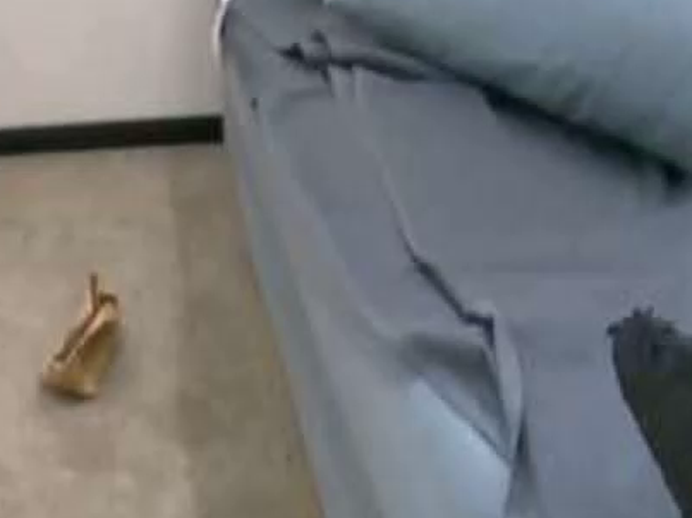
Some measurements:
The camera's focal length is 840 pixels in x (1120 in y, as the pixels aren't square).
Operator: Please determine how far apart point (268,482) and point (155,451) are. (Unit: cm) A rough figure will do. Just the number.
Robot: 14
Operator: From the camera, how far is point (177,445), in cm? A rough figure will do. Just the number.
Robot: 102
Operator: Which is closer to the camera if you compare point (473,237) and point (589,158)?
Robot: point (473,237)
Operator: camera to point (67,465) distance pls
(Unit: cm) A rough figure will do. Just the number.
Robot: 96
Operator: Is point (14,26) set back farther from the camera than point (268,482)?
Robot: Yes.
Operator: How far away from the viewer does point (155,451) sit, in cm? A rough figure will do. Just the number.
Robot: 100
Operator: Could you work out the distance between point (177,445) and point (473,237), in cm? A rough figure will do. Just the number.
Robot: 50
